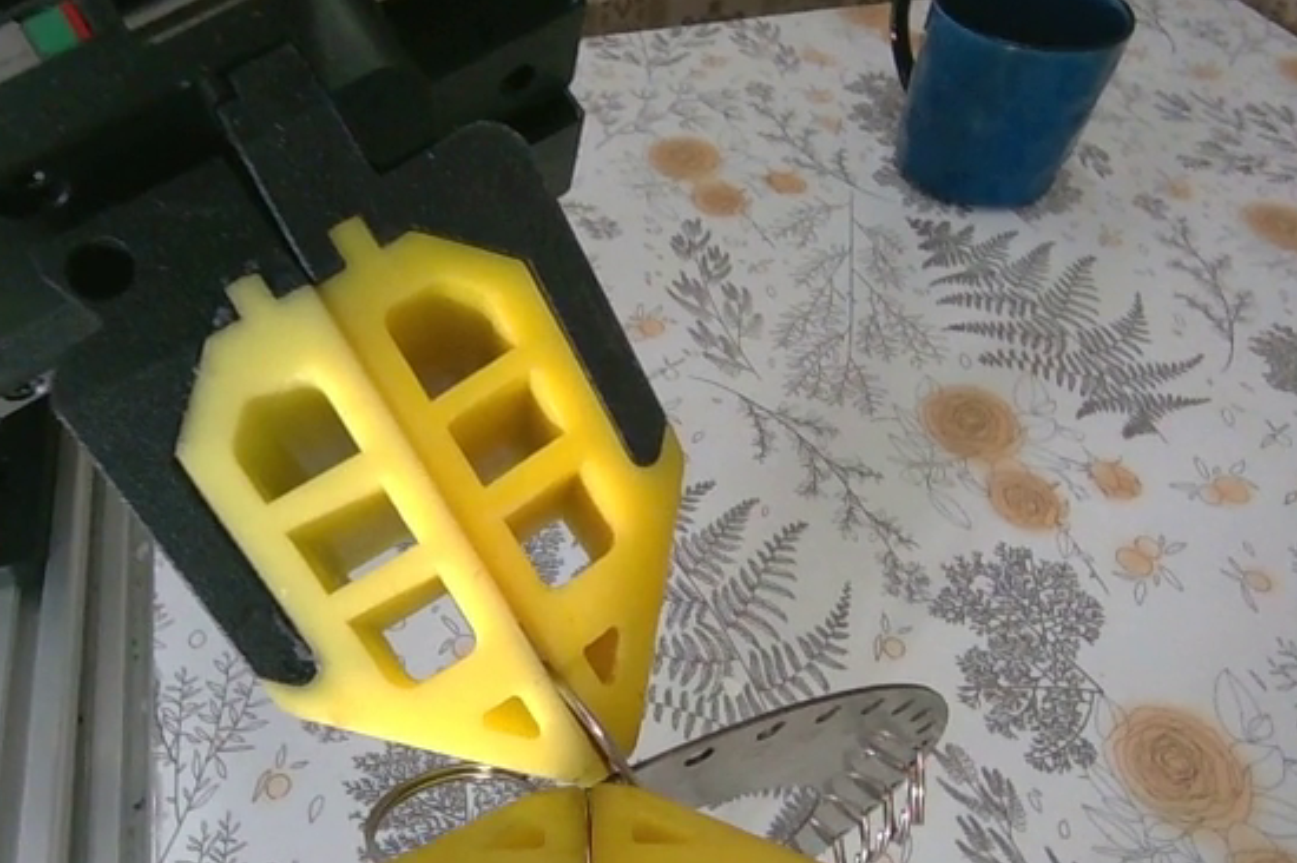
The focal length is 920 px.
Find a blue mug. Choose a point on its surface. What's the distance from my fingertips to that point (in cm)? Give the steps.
Where the fingertips would meet: at (586, 835), depth ≈ 9.3 cm
Blue mug: at (1022, 50), depth ≈ 39.5 cm
Forward = object depth − fingertip depth = 39.5 − 9.3 = 30.2 cm
Right of the fingertips ≈ 19.3 cm
Down from the fingertips ≈ -22.4 cm
Distance = √(forward² + right² + down²) = √(30.2² + 19.3² + (-22.4)²) = 42.3 cm
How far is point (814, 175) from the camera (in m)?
0.48
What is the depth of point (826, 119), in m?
0.52
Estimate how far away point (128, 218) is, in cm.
8.6
